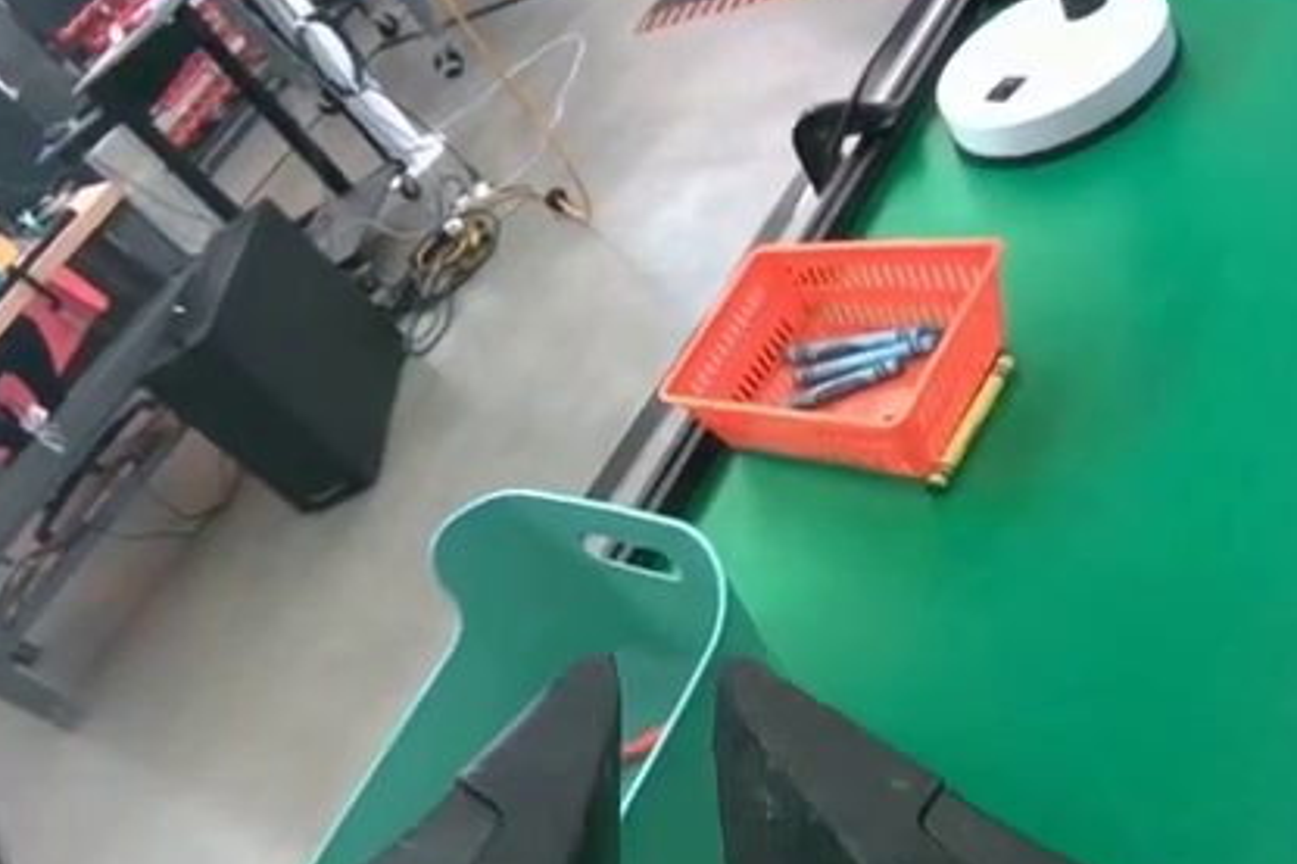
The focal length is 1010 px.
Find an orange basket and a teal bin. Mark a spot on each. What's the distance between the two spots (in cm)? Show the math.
Orange basket: at (827, 291), depth ≈ 55.4 cm
Teal bin: at (556, 603), depth ≈ 49.3 cm
Offset across the image ≈ 22.2 cm
Depth offset = 55.4 − 49.3 = 6.1 cm
Total distance = √(offset across the image² + depth offset²) = √(22.2² + 6.1²) = 23.0 cm
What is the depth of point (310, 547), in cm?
257.4
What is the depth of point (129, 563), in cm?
317.0
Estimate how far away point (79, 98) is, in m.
2.953
